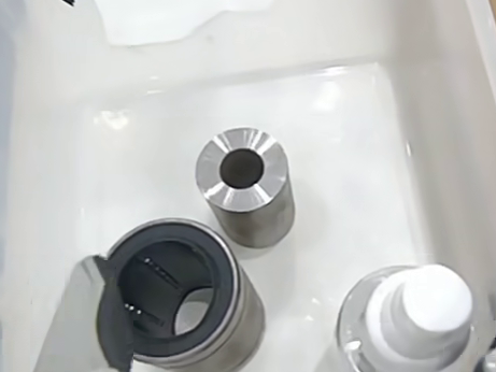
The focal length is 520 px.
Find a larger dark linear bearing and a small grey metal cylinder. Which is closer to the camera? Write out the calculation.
Larger dark linear bearing: pixel (223, 329), depth ≈ 16.9 cm
Small grey metal cylinder: pixel (241, 168), depth ≈ 21.3 cm
Depths: 16.9 < 21.3
Answer: larger dark linear bearing
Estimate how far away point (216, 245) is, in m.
0.179
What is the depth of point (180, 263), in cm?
20.0
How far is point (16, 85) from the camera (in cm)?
22.6
